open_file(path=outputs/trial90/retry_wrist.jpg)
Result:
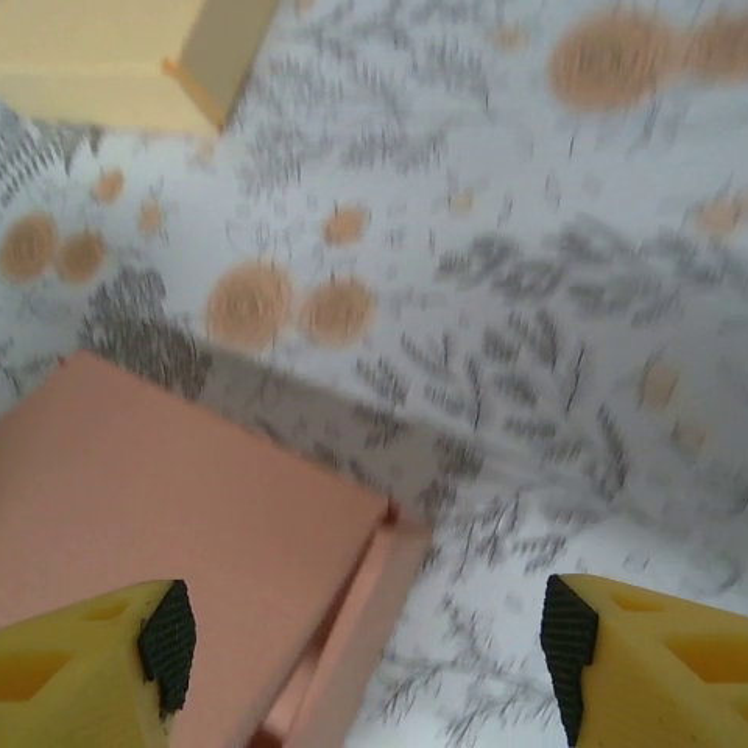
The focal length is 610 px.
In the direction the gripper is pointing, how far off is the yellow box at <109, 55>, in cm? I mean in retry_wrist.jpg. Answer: 23.7 cm
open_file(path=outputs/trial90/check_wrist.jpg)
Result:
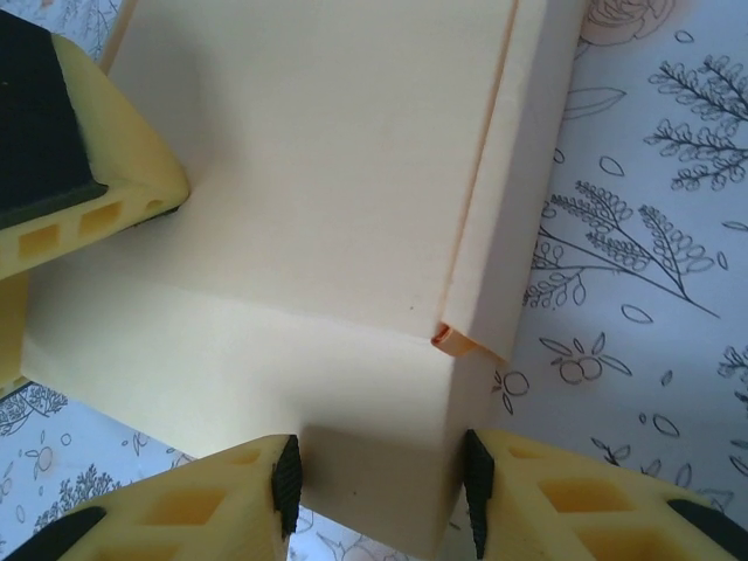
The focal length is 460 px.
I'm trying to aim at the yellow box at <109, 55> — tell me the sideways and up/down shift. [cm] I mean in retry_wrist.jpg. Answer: 11.2 cm left, 8.7 cm up
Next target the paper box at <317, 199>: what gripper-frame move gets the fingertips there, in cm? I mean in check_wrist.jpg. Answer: 1.4 cm left, 4.5 cm up, 3.0 cm forward
